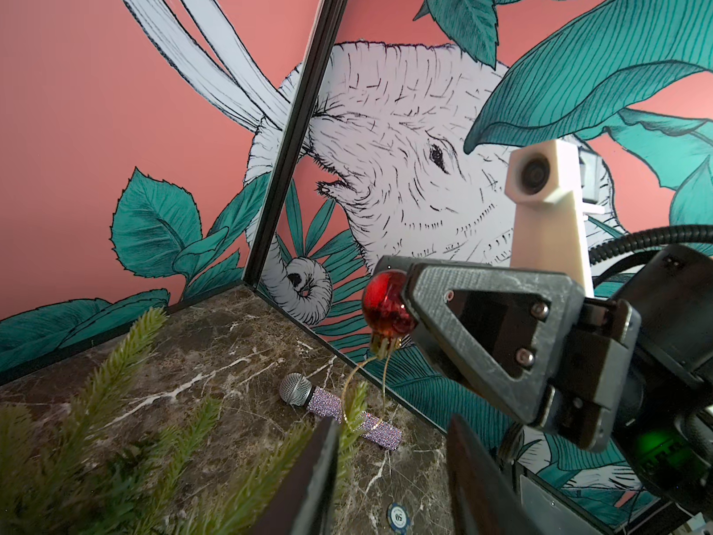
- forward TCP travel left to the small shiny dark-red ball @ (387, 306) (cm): 3
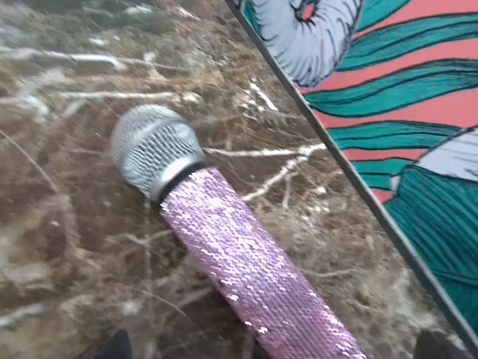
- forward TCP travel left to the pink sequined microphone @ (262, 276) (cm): 5
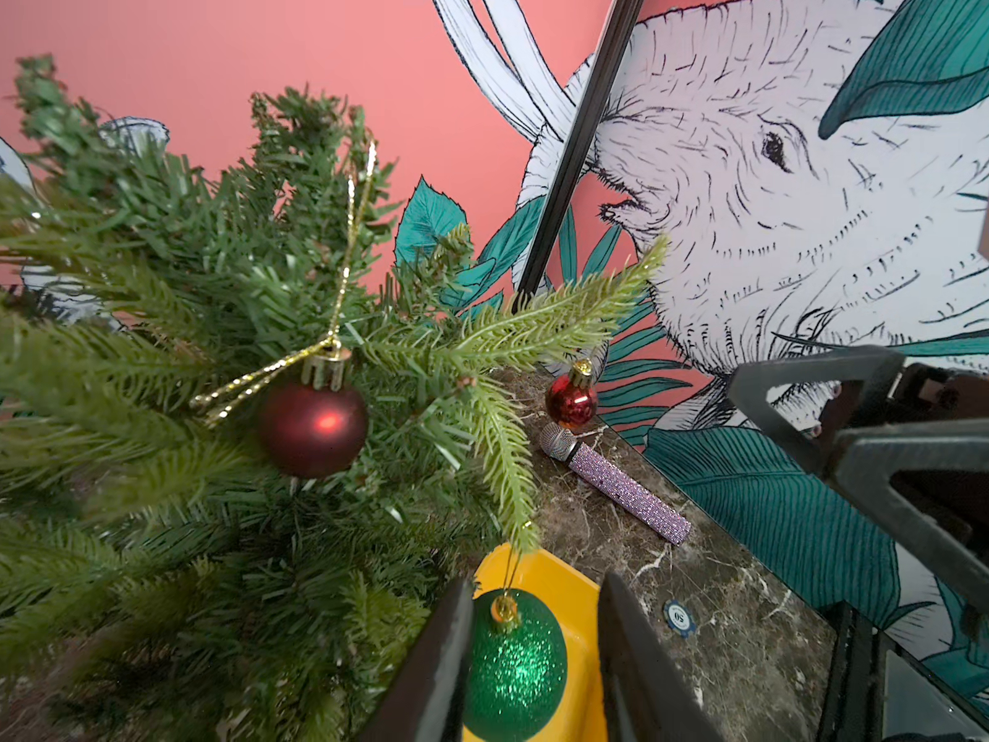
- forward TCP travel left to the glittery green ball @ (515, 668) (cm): 4
